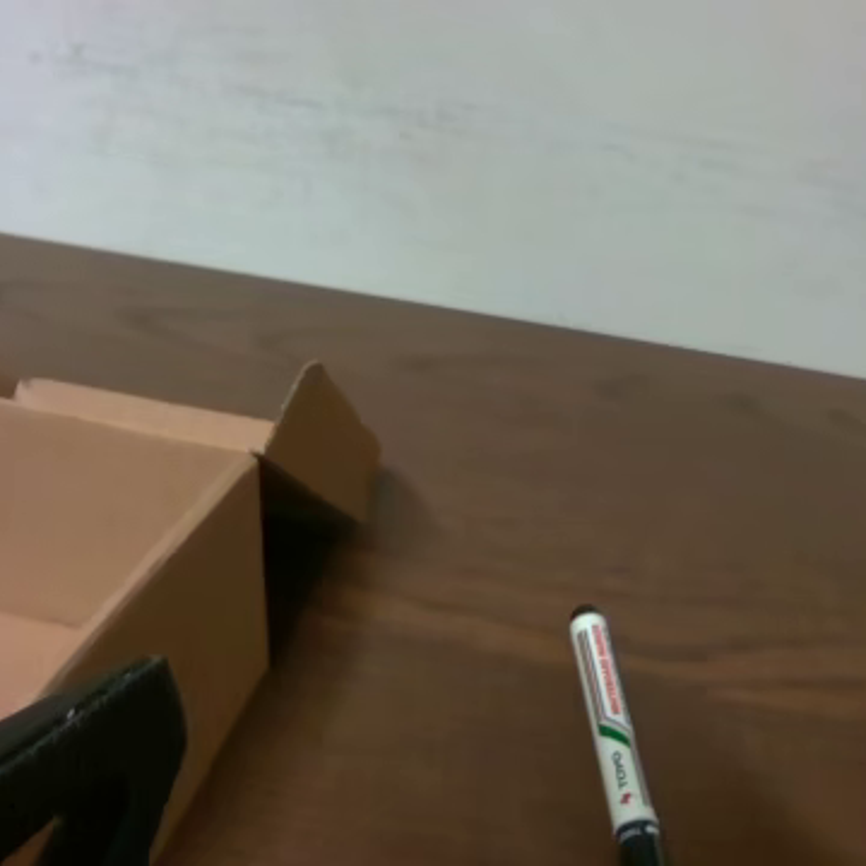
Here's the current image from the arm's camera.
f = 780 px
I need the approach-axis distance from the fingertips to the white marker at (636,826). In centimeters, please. About 10.4 cm.
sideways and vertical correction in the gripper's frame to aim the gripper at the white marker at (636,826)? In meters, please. Right: 0.029 m, down: 0.151 m.
